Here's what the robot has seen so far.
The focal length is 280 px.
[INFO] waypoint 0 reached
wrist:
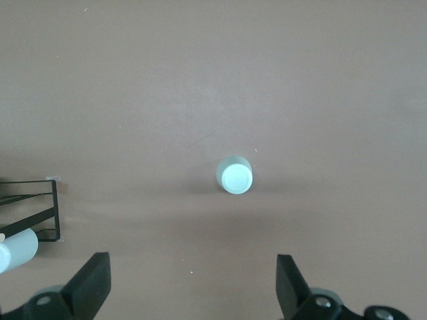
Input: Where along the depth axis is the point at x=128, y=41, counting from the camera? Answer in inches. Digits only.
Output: 22.6
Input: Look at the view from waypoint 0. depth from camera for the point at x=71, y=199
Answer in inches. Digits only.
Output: 23.6
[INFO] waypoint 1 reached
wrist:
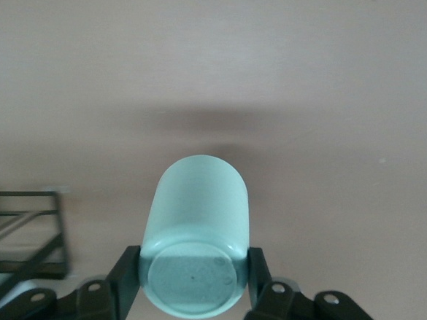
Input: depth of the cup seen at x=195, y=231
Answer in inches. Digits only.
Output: 5.3
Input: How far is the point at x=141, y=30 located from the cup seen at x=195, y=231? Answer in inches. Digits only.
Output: 10.8
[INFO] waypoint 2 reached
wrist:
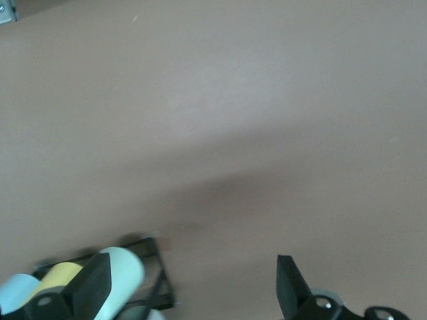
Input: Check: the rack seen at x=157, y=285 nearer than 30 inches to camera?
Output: yes
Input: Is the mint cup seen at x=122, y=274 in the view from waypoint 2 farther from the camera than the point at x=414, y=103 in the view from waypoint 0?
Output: no
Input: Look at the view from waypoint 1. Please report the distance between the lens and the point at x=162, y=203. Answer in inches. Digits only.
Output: 6.5
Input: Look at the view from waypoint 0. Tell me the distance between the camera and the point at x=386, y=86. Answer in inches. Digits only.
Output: 22.7
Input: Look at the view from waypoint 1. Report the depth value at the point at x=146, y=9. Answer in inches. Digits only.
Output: 12.5
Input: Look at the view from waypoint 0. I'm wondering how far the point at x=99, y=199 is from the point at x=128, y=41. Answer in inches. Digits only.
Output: 13.2
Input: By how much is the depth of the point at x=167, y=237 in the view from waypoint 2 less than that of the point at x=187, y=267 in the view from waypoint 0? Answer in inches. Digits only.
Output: 4.8
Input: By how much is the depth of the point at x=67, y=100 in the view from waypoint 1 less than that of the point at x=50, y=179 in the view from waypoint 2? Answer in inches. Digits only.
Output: 5.2
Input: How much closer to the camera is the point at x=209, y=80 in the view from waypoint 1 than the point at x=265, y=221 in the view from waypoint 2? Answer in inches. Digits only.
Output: 5.5
